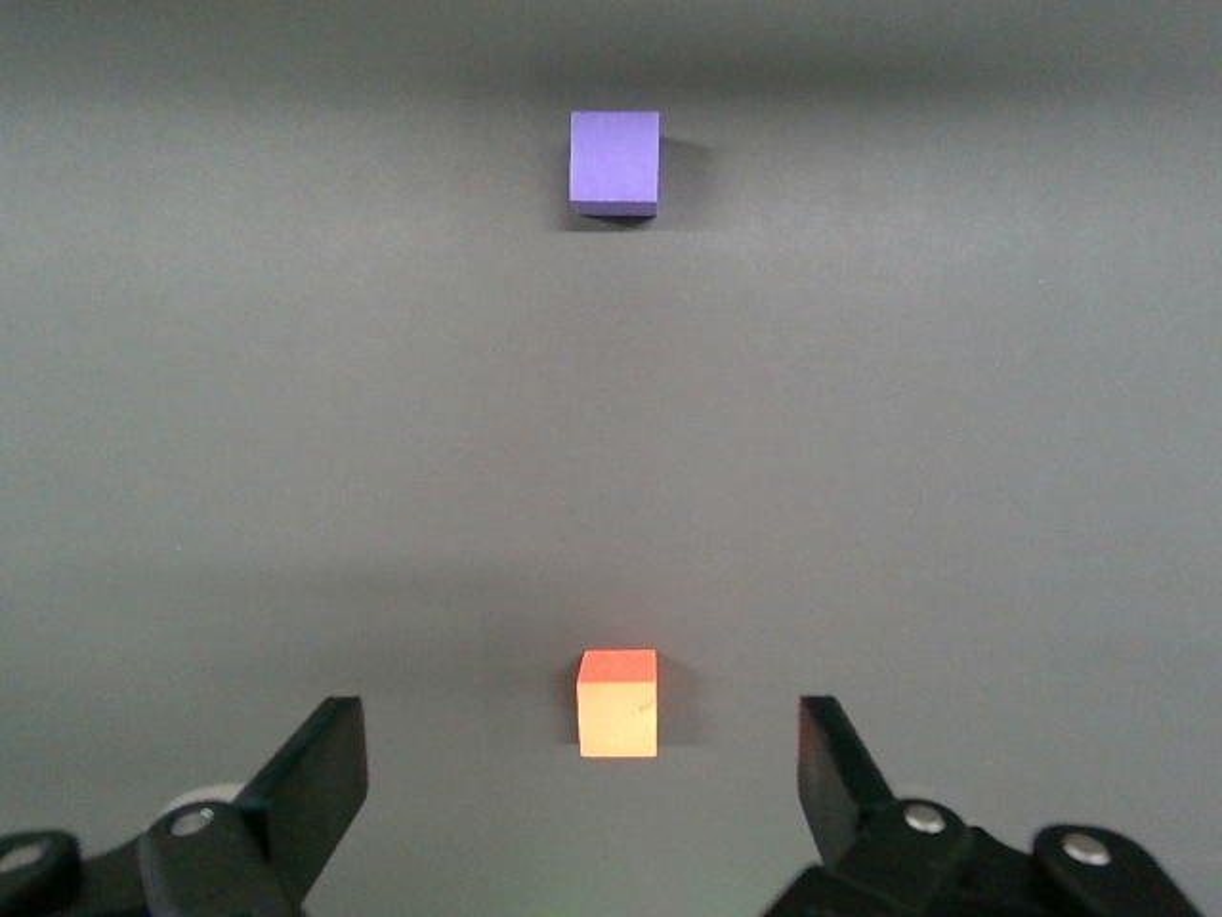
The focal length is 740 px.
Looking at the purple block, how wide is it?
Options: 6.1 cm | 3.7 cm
6.1 cm

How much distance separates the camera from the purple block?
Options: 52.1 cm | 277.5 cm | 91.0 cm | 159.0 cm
52.1 cm

